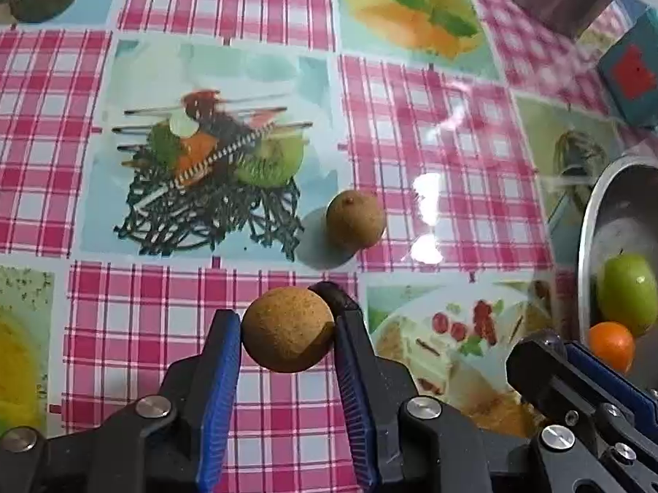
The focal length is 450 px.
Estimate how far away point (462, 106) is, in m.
0.243
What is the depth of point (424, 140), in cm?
22.6
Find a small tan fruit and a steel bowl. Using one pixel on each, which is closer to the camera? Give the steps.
Small tan fruit: pixel (288, 327), depth ≈ 11.2 cm
Steel bowl: pixel (640, 208), depth ≈ 24.3 cm
Comparison: 11.2 < 24.3
Closer: small tan fruit
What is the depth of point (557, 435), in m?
0.063
